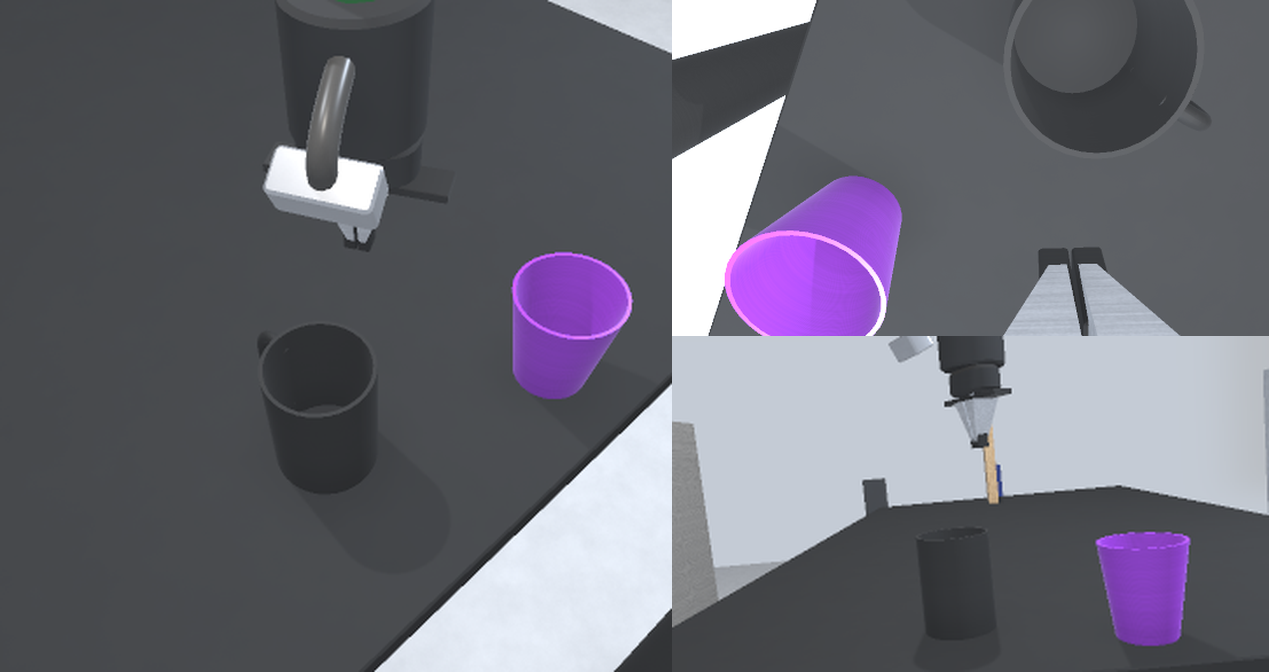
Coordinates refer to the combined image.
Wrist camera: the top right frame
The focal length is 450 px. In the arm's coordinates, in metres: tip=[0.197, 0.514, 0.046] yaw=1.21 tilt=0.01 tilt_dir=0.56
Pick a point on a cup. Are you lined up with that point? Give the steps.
Cup: at (819, 274)
Where the gripper would land: (1048, 143)
Offset right in the image ≈ -0.165 m
Offset up in the image ≈ -0.122 m
Image right, in the arm's axes = (cos(yaw), sin(yaw)) = (cos(1.21), sin(1.21)) = (0.353, 0.936)
Image up, in the arm's axes = (-sin(yaw), cos(yaw)) = (-0.936, 0.353)
Move = offset right · image right + offset up · image up = -0.165 · (0.353, 0.936) + (-0.122) · (-0.936, 0.353) = (0.056, -0.198) m
Target = tip + move = (0.197, 0.514) + (0.056, -0.198) = (0.253, 0.316) m
Length of the move = √(0.056² + (-0.198)²) = 0.206 m
Lined up (within 0.02 m)? 0.206 ≥ 0.02, so no
